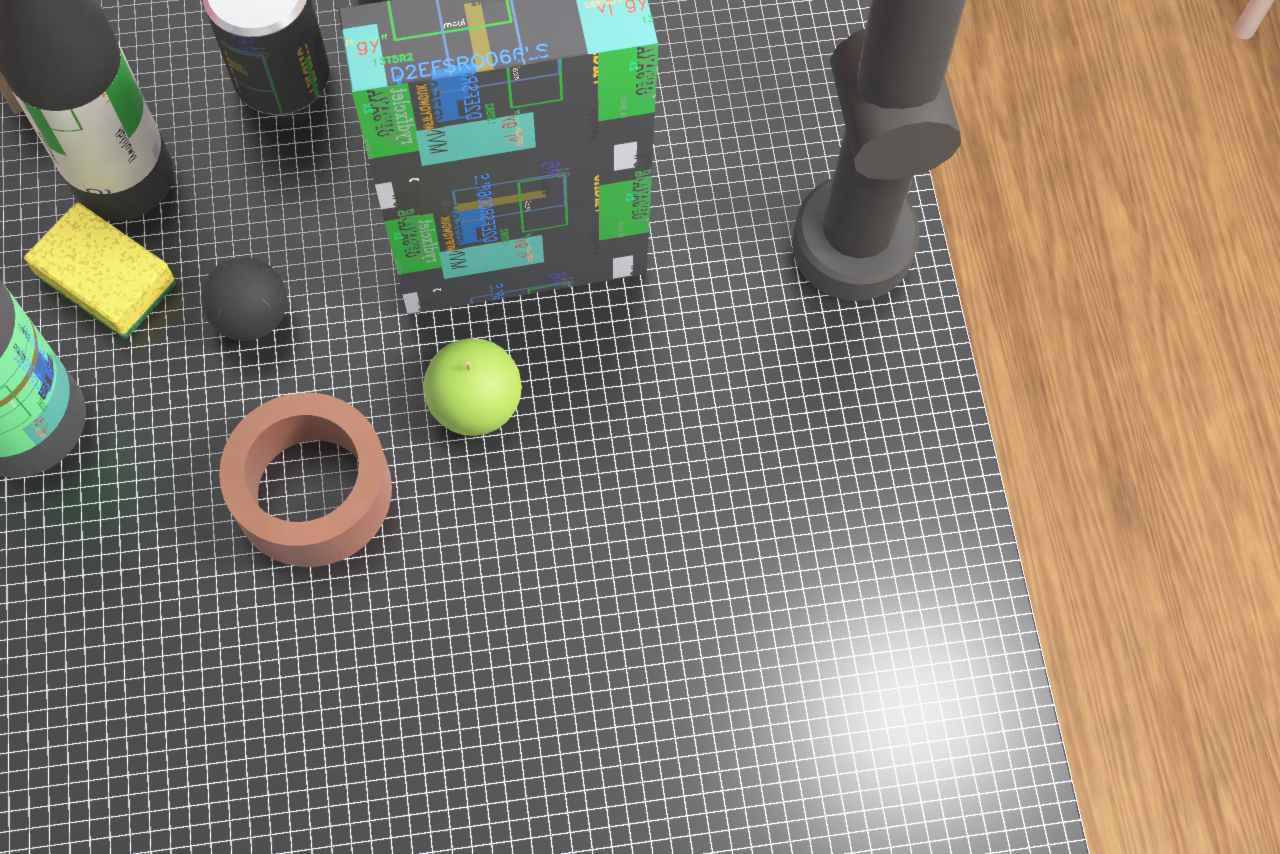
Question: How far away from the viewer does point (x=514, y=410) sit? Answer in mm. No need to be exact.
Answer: 1179 mm

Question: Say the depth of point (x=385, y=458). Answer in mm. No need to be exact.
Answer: 1186 mm

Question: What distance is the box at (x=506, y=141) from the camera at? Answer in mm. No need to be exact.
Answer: 1043 mm

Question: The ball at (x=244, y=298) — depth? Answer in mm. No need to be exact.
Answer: 1176 mm

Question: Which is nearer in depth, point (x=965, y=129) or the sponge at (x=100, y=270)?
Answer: The sponge at (x=100, y=270)

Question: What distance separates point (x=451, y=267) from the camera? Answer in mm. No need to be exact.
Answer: 1180 mm

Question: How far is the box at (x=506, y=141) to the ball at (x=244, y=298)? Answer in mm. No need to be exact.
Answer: 248 mm

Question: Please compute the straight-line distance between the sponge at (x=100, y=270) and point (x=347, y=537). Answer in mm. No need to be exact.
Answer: 272 mm

